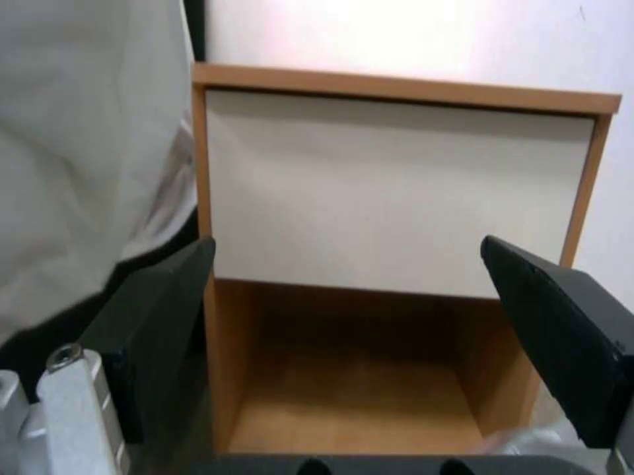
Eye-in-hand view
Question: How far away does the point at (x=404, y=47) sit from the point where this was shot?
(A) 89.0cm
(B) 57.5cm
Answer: B

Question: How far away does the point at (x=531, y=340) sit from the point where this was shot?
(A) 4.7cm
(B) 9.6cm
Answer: B

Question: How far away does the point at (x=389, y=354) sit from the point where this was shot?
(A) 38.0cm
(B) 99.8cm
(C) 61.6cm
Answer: C

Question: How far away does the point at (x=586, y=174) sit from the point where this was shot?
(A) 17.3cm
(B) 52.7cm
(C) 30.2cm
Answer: C

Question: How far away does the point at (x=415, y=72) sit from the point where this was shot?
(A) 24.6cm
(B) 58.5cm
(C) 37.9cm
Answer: B

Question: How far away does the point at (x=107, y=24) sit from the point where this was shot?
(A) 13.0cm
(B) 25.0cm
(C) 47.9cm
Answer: A

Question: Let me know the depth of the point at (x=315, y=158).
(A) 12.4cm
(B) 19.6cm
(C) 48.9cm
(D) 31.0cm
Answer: D

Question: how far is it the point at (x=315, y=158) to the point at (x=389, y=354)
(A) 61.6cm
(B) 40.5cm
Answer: B

